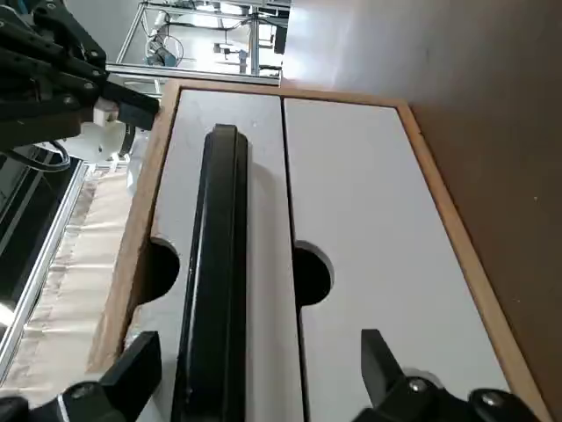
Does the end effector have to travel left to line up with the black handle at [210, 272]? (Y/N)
Y
